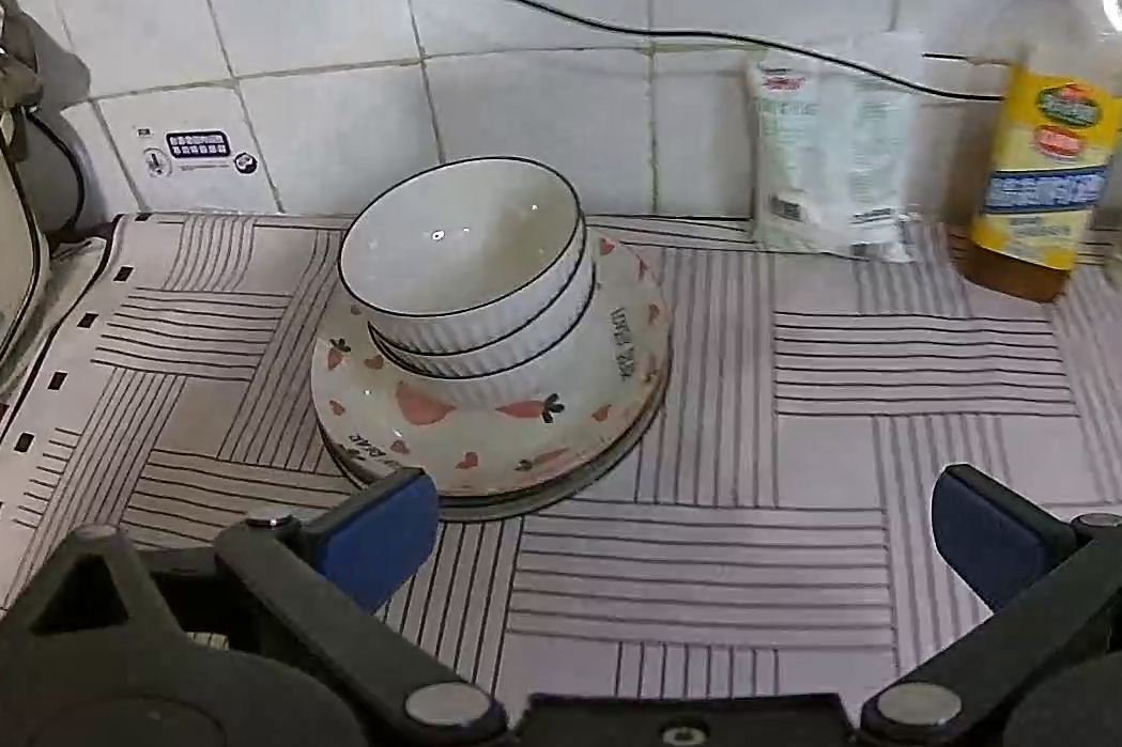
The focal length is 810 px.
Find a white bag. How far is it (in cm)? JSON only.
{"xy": [833, 144], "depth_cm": 45.5}
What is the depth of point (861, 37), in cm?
44.4
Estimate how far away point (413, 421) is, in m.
0.399
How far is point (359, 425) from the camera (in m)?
0.385
